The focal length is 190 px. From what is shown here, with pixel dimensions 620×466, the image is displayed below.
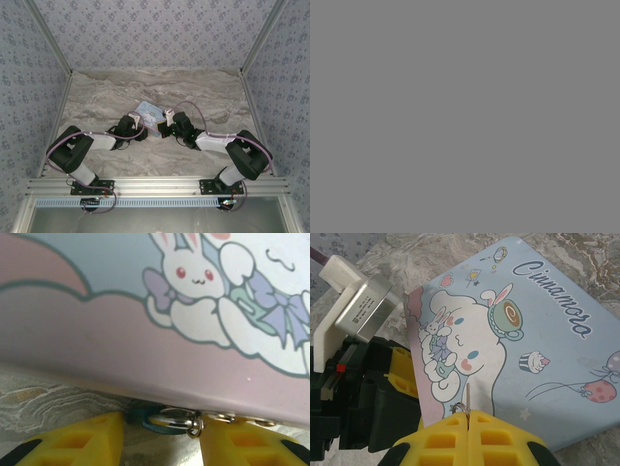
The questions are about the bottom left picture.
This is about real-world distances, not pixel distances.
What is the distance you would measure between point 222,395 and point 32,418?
81 mm

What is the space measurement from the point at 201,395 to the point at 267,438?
0.111 feet

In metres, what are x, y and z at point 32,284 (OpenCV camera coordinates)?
(-0.029, -0.015, 0.044)

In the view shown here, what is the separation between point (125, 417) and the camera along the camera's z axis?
97mm

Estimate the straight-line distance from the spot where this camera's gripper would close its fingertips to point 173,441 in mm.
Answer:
20

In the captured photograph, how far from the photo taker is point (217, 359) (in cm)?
5.2

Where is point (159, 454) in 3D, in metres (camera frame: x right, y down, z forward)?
(0.001, 0.055, 0.099)

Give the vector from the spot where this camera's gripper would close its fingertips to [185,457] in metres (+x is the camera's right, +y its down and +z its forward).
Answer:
(0.014, 0.024, 0.011)

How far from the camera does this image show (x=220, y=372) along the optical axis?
52 mm

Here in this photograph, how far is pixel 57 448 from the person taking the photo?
0.06m

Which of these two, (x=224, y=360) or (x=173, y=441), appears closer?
(x=224, y=360)

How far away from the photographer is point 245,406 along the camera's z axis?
0.175 ft

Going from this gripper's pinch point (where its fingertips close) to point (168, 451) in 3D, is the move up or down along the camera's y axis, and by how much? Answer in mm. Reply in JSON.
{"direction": "down", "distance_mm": 20}

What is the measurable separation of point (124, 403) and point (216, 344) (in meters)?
0.06

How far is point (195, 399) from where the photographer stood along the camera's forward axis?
0.168 feet

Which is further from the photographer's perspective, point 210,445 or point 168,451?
point 168,451

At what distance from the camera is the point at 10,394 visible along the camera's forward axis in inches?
3.21

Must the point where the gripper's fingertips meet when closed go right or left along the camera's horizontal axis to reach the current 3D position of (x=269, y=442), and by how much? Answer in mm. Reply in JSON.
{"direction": "right", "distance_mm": 35}

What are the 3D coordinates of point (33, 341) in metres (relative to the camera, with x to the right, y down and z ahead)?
(-0.028, -0.002, 0.043)

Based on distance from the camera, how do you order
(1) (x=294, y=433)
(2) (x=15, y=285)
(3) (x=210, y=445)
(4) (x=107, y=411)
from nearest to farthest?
(2) (x=15, y=285) < (3) (x=210, y=445) < (4) (x=107, y=411) < (1) (x=294, y=433)

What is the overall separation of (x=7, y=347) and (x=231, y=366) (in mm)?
56

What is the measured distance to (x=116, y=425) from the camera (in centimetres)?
8.2

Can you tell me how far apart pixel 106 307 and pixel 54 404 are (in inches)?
2.51

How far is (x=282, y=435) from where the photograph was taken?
0.217 feet

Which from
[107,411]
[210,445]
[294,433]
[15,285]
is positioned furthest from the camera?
[294,433]
